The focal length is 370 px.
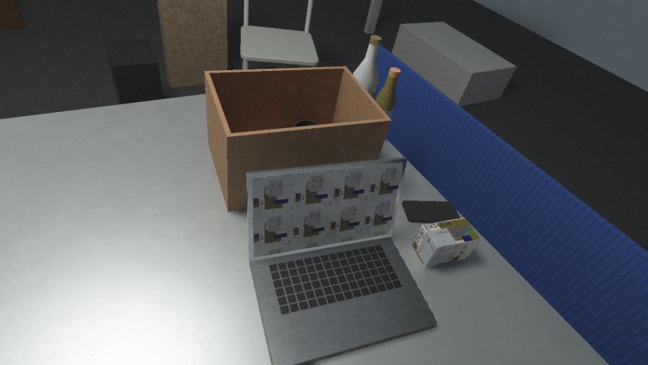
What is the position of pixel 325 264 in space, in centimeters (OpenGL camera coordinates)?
(0.2, -17.6, -79.7)

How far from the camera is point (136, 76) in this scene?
182.5cm

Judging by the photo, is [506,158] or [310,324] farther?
[506,158]

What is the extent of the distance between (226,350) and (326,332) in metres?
0.180

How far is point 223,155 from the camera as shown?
0.798 metres

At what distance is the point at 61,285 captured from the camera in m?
0.683

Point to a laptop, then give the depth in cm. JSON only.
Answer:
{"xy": [330, 260], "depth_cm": 80.9}

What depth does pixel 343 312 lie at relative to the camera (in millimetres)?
725

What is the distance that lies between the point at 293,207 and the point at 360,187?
14.8cm

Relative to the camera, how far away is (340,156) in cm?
88.7

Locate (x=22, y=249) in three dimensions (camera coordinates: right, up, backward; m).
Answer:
(-0.585, -0.130, -0.721)

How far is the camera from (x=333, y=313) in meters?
0.721

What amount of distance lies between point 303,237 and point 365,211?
0.485 feet

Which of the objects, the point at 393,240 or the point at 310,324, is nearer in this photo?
the point at 310,324

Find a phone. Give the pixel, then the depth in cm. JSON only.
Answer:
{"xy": [429, 211], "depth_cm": 97.9}

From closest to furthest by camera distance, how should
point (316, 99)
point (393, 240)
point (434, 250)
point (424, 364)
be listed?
point (424, 364) < point (434, 250) < point (393, 240) < point (316, 99)

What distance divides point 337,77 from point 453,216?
0.490m

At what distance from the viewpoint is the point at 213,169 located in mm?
968

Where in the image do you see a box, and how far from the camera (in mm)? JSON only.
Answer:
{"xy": [445, 242], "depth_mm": 816}

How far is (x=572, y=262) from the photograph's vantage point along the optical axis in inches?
38.55
